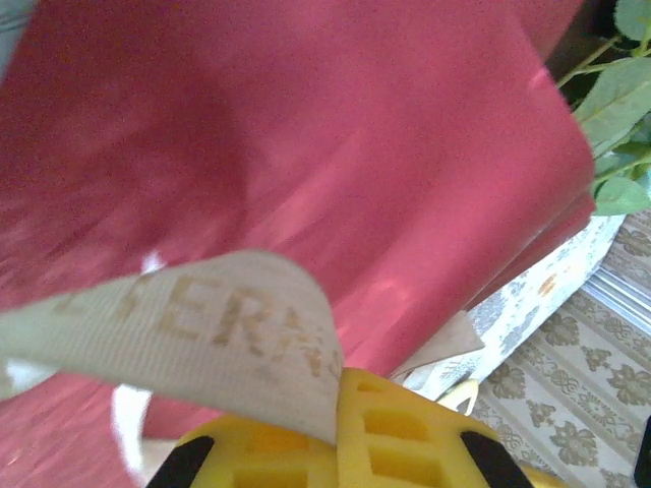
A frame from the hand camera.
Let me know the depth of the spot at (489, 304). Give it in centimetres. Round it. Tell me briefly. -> The spot at (489, 304) appears at a camera distance of 41cm.
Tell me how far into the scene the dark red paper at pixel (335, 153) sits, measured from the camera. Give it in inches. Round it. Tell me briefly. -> From the lens, the dark red paper at pixel (335, 153) is about 5in away.
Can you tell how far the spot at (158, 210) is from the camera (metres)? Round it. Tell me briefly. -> The spot at (158, 210) has a depth from the camera of 0.10m.
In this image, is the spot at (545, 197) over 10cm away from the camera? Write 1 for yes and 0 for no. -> 1
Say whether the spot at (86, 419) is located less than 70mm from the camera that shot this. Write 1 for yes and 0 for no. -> 0
